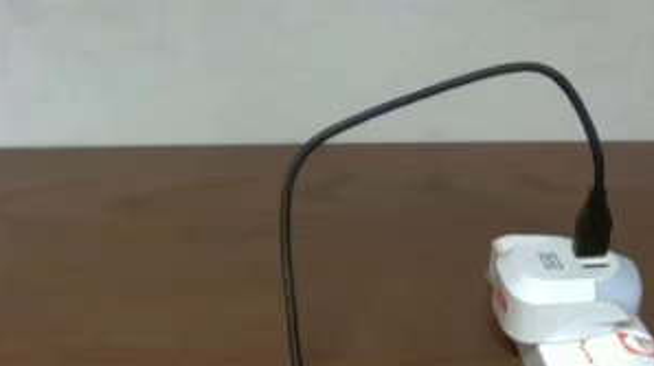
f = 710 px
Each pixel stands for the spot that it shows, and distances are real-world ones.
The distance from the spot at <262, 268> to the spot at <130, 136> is 23.9 centimetres.
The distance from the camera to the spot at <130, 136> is 62.6 centimetres.
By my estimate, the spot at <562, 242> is 37.7 centimetres from the camera.
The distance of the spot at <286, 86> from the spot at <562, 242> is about 30.3 centimetres.
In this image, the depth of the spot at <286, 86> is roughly 60.8 centimetres.
